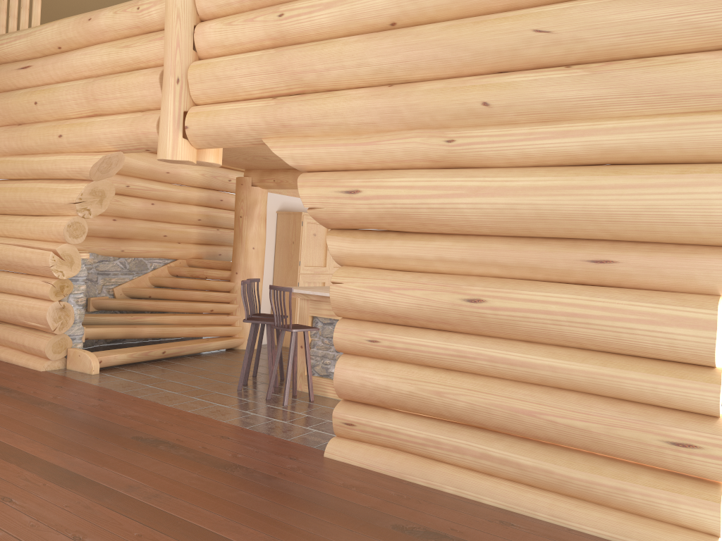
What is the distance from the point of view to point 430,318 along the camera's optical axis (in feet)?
16.1

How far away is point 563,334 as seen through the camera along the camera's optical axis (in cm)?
432

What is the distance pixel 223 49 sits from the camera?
21.0ft

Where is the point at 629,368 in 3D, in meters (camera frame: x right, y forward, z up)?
(1.77, 4.11, -0.64)

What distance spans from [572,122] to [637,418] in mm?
2043

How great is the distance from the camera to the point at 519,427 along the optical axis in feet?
14.7

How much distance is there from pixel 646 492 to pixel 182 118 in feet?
17.7

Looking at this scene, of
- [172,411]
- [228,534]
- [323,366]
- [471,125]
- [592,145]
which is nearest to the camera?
[228,534]

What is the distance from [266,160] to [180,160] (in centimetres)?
283

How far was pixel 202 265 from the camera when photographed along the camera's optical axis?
11118 millimetres

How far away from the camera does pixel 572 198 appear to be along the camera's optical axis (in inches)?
167

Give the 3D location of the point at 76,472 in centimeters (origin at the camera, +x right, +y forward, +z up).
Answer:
(-209, 459, -148)

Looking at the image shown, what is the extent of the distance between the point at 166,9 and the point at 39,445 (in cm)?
445

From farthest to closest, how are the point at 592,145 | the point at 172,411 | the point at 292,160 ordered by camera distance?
1. the point at 172,411
2. the point at 292,160
3. the point at 592,145

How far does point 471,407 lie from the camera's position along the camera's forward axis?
15.2 feet

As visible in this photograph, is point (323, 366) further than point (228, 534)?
Yes

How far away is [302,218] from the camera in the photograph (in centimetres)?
1096

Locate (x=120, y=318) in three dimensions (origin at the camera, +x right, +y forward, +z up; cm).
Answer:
(-360, 937, -71)

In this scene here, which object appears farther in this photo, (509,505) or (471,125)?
(471,125)

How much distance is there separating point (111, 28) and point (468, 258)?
208 inches

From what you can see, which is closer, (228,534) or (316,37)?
(228,534)

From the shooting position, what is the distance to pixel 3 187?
862 centimetres

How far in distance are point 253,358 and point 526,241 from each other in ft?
20.1
